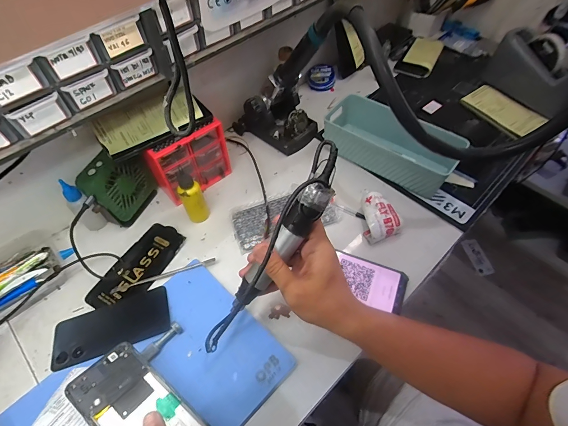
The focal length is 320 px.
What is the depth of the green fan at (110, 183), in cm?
53.4
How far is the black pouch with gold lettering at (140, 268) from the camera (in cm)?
51.3
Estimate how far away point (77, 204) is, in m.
0.500
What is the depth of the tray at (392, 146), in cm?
60.8
